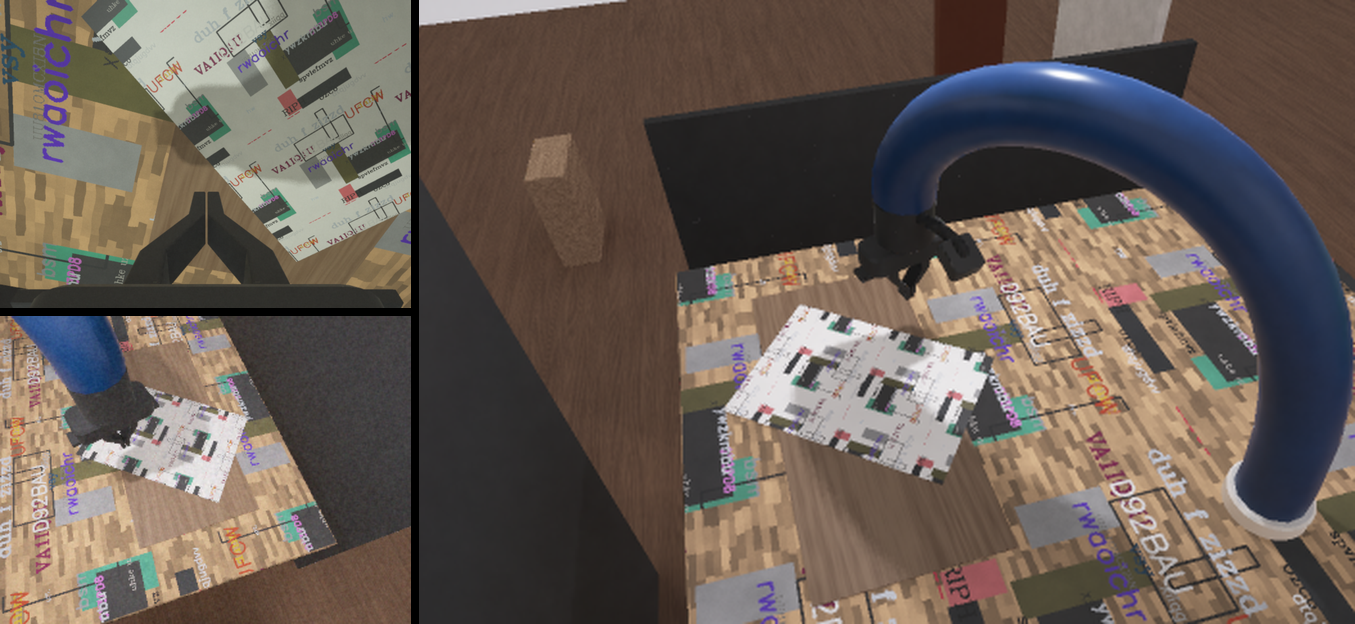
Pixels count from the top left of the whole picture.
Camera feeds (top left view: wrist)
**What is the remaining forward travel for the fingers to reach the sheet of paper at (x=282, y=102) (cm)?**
8.9 cm

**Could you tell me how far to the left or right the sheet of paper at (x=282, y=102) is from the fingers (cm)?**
5.8 cm to the right

